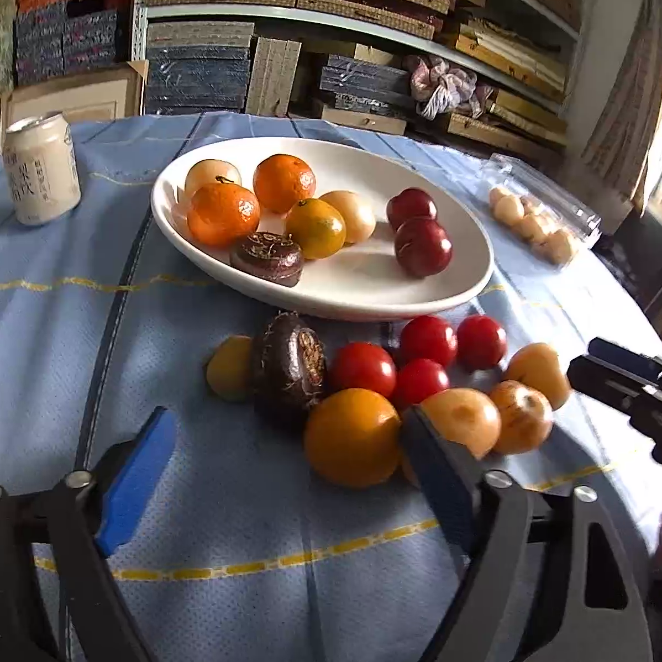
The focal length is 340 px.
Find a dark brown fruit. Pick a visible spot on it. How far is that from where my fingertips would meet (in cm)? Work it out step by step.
Where the fingertips would meet: pixel (288, 407), depth ~ 13.1 cm
Dark brown fruit: pixel (269, 256), depth ~ 17.5 cm
Forward = object depth - fingertip depth = 17.5 - 13.1 = 4.4 cm
Right of the fingertips ~ -0.9 cm
Down from the fingertips ~ -6.7 cm
Total distance = sqrt(forward**2 + right**2 + down**2) = sqrt(4.4**2 + (-0.9)**2 + (-6.7)**2) = 8.1 cm
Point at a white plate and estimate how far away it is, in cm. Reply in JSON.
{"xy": [358, 284], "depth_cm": 21.0}
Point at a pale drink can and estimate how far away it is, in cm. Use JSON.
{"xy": [36, 151], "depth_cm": 18.4}
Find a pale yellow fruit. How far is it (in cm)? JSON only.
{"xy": [534, 366], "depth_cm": 15.1}
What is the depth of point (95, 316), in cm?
17.2
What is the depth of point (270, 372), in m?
0.125
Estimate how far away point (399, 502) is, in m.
0.124
